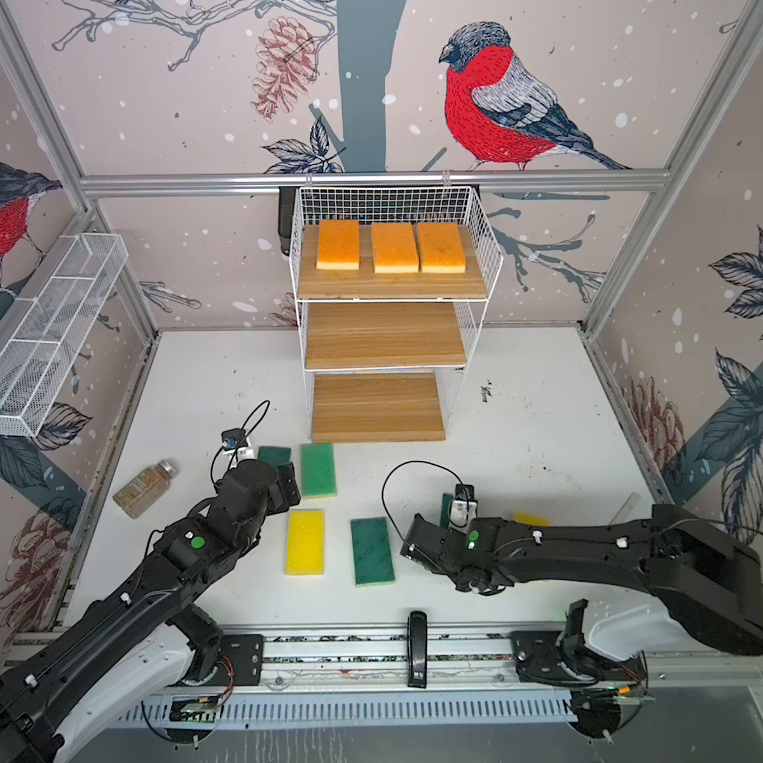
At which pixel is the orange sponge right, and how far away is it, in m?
(441, 250), 0.747 m
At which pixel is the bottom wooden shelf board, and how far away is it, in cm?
(347, 408), 106.0 cm
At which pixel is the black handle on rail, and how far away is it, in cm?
(416, 624), 75.0 cm
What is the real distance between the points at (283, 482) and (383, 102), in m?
0.713
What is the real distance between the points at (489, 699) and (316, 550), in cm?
35.6
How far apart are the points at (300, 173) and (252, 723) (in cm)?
98.0
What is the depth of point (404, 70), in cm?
83.0
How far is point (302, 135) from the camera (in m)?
0.906
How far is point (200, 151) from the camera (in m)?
0.919
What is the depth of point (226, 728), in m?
0.700
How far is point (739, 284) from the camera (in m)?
0.775
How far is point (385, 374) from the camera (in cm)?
114.5
